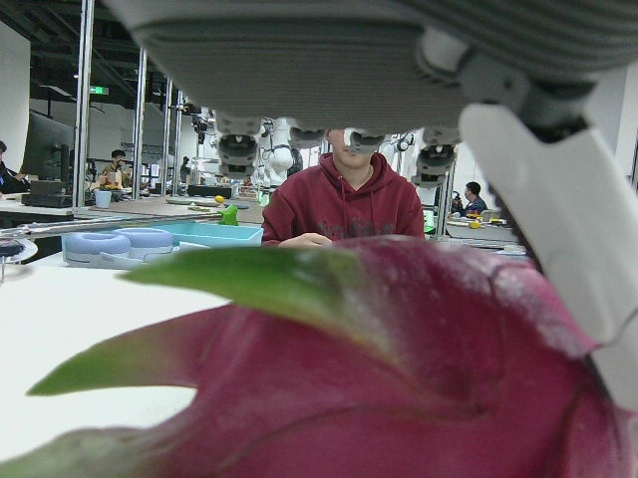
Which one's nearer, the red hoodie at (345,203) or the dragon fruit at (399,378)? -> That would be the dragon fruit.
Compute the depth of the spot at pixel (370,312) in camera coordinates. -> It's 9.4 cm away.
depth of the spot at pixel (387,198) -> The spot at pixel (387,198) sits about 147.0 cm away.
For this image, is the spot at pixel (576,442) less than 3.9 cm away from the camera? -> no
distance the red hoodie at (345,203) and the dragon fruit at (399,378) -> Roughly 138.1 cm in a straight line.
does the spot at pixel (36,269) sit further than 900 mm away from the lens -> no
